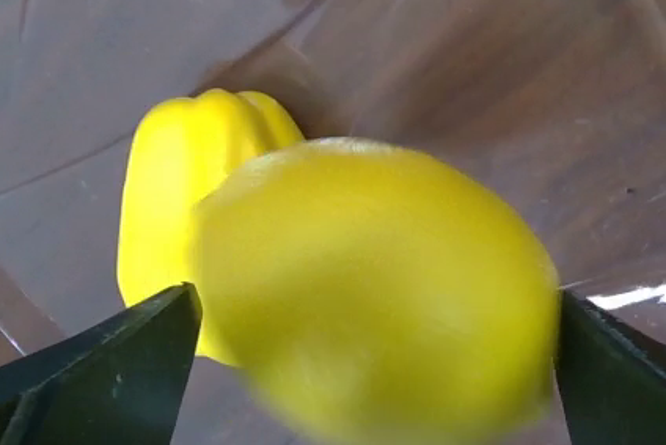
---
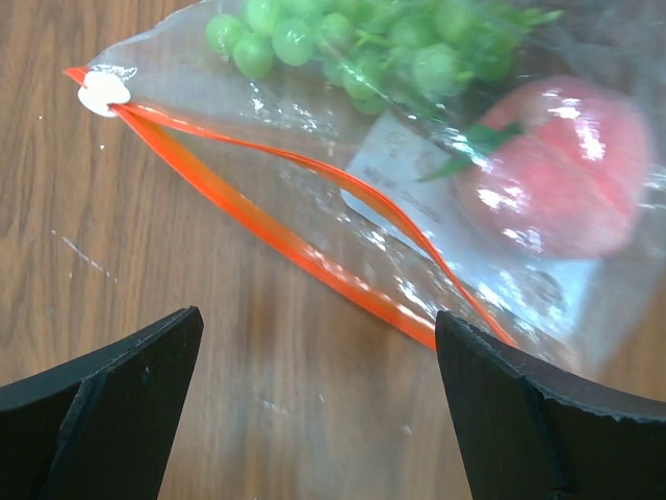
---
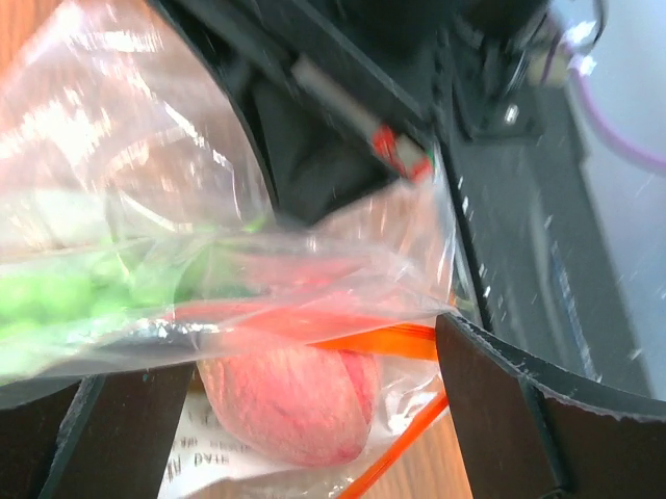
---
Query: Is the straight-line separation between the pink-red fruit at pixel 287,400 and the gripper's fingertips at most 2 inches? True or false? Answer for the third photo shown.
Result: True
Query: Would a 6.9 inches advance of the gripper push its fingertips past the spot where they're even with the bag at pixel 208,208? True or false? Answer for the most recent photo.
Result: True
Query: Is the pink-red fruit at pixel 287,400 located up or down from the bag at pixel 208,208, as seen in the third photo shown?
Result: Down
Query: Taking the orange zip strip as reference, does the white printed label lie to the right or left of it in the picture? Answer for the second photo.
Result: Right
